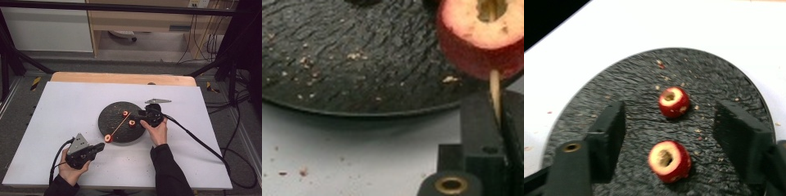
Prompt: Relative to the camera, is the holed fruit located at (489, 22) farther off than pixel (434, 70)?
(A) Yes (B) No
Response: (B) No

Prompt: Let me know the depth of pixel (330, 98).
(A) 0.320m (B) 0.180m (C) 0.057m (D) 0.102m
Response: (B) 0.180m

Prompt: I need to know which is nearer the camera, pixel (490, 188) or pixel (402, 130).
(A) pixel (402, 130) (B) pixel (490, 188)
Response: (B) pixel (490, 188)

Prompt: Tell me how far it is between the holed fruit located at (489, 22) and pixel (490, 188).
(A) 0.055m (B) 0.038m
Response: (B) 0.038m

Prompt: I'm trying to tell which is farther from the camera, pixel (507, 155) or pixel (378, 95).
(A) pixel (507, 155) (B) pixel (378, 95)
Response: (B) pixel (378, 95)

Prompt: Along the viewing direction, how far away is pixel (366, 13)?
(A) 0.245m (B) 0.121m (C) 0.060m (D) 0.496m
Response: (A) 0.245m

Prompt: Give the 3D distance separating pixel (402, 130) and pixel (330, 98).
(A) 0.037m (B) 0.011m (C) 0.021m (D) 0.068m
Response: (A) 0.037m

